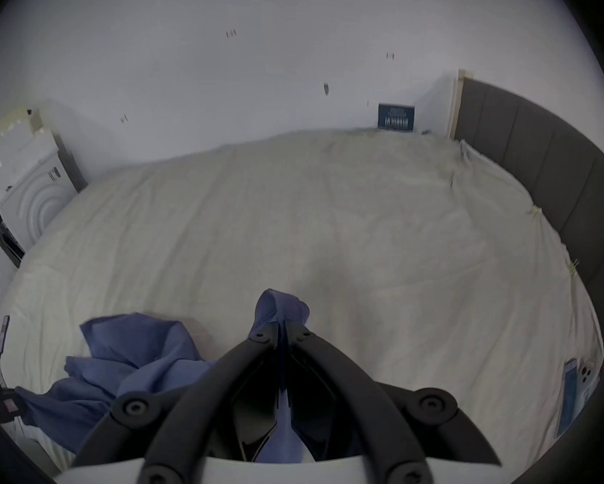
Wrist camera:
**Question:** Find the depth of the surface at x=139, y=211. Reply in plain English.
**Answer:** The distance from the camera to the surface at x=139, y=211 is 17.7 inches.

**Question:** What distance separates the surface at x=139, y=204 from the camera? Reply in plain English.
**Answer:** The distance between the lens and the surface at x=139, y=204 is 19.0 inches.

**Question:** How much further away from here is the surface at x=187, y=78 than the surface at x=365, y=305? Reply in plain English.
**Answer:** The offset in depth of the surface at x=187, y=78 relative to the surface at x=365, y=305 is 12.2 inches.

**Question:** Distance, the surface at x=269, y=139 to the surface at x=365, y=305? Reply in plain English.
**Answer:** The surface at x=365, y=305 lies at a distance from the surface at x=269, y=139 of about 28.0 inches.

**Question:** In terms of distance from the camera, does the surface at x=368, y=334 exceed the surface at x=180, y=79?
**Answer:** no

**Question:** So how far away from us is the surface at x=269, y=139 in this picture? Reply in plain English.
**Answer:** The surface at x=269, y=139 has a depth from the camera of 28.9 inches.

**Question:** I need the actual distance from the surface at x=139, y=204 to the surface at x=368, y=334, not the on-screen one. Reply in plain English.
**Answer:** The surface at x=139, y=204 and the surface at x=368, y=334 sit about 25.9 inches from each other.

